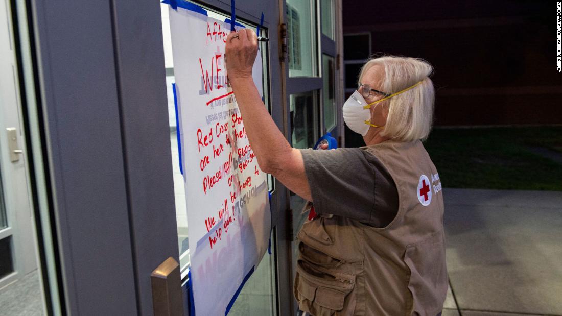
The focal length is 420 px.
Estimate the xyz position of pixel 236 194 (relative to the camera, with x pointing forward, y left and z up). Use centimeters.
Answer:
(131, 14, -11)

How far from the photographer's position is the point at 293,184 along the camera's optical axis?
1216 mm

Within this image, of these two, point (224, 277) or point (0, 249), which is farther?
point (0, 249)

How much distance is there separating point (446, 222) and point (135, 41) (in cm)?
480

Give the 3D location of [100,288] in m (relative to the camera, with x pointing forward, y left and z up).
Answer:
(0.70, 0.30, -0.21)

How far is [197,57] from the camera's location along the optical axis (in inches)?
40.8

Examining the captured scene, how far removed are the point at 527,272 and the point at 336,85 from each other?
2471 mm

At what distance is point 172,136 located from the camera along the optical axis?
1010mm

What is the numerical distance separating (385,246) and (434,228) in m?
0.20

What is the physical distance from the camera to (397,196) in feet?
4.14

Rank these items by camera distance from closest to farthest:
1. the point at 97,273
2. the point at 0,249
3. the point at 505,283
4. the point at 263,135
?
1. the point at 97,273
2. the point at 263,135
3. the point at 0,249
4. the point at 505,283

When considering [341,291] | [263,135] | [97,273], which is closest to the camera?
[97,273]

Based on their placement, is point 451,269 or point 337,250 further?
point 451,269

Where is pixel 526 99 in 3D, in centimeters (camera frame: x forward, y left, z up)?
(1464, -847, 203)

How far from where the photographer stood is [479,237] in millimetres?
4438

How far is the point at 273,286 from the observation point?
188cm

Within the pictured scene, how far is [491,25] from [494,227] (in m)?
11.8

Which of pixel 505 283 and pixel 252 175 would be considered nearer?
pixel 252 175

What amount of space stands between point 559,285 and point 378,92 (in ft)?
9.83

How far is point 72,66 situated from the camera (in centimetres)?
63

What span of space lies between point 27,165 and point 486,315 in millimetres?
3207

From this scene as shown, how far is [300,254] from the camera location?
1.50 metres

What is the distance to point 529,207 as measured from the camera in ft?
17.6
